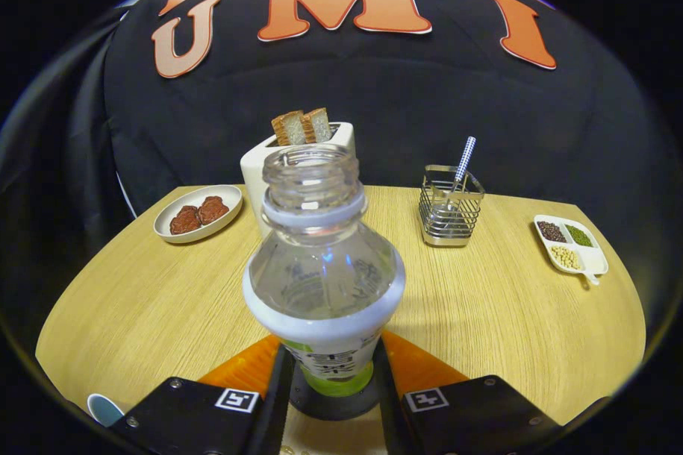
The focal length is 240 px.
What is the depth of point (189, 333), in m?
0.229
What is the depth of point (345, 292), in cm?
7.5
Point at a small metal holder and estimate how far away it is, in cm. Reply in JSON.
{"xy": [449, 208], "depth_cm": 30.1}
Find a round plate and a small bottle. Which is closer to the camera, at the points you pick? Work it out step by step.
Round plate: pixel (230, 193), depth ≈ 48.2 cm
Small bottle: pixel (323, 279), depth ≈ 7.5 cm
Compare the depths: 7.5 < 48.2
Closer: small bottle
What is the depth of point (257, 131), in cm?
52.1
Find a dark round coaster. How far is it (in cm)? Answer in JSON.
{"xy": [326, 408], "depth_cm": 14.3}
